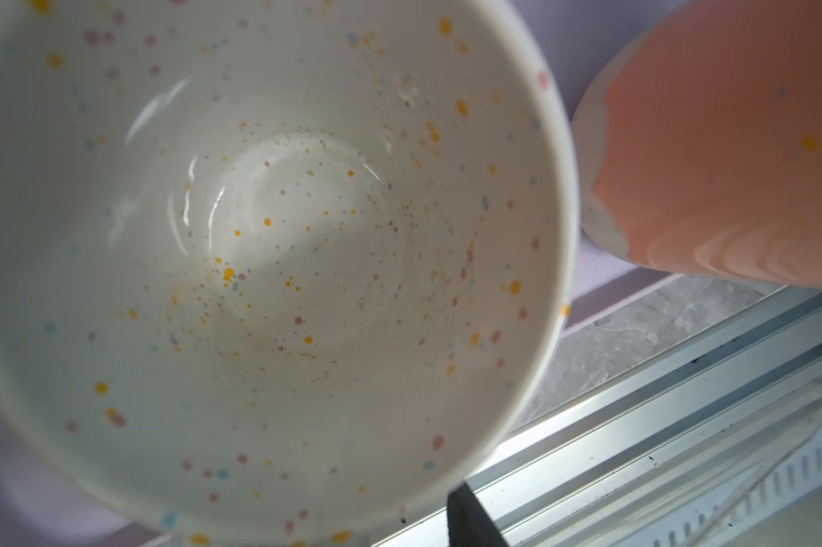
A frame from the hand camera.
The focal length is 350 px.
Q: find the forward offset of the white speckled cup seen at (238, 255) from the fingertips along the gripper's pointing direction
1. 25 millimeters
2. 116 millimeters
3. 12 millimeters
4. 54 millimeters
A: 4. 54 millimeters
Q: Left/right offset of the white speckled cup seen at (238, 255) with respect to the end effector?
1. 47 millimeters right
2. 47 millimeters left
A: 2. 47 millimeters left
